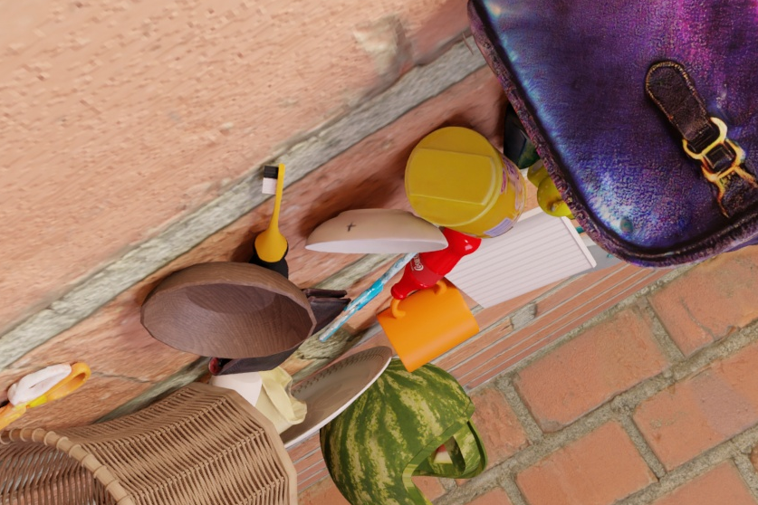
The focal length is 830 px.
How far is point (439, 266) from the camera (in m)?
0.794
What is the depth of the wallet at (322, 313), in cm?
76.7
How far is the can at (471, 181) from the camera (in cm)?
59.8
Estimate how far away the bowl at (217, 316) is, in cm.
56.6
